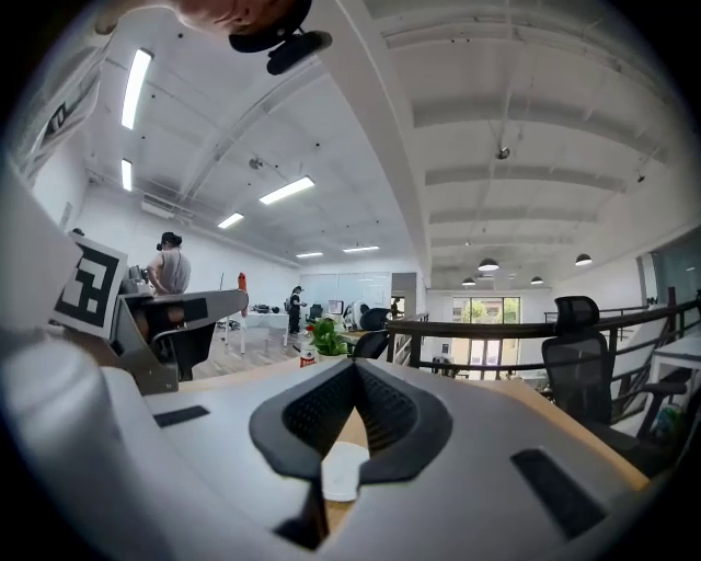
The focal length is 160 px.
Q: Is the distance from the camera to the point at (458,162) smaller than the distance from the camera to the point at (397,241)? Write 1 for yes and 0 for no.
A: 1
Q: The point at (326,313) or the point at (485,175): which one is nearer the camera?
A: Pretty sure it's the point at (485,175).
Q: What is the direct line distance between the point at (439,213) and the point at (397,241)?
A: About 2.26 metres apart.
Q: Please give distance of the point at (485,175) from the point at (343,199).
A: About 3.44 metres.
